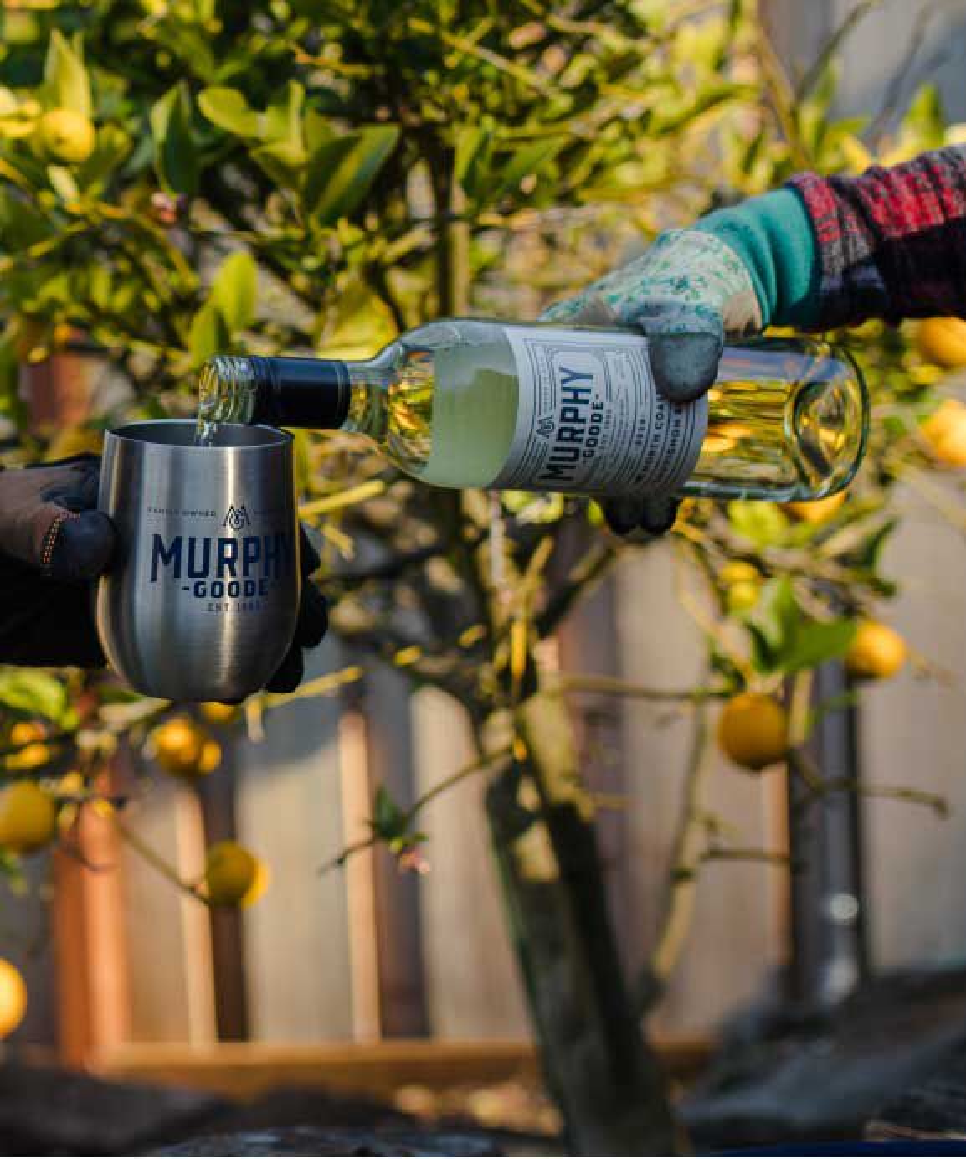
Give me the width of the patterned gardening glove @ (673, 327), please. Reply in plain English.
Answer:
The width across the patterned gardening glove @ (673, 327) works out to 3.7 inches.
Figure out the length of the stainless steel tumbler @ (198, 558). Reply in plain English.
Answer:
Along its longest axis, the stainless steel tumbler @ (198, 558) measures 4.3 inches.
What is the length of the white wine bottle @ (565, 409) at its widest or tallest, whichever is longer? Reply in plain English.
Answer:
The length of the white wine bottle @ (565, 409) is about 11.5 inches.
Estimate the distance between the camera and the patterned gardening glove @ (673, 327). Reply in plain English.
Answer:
Looking through the camera, the patterned gardening glove @ (673, 327) is about 38.9 inches away.
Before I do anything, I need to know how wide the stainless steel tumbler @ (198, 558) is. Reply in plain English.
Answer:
The estimated width of the stainless steel tumbler @ (198, 558) is 2.8 inches.
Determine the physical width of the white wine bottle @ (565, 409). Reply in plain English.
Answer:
The physical width of the white wine bottle @ (565, 409) comes out to 2.8 inches.
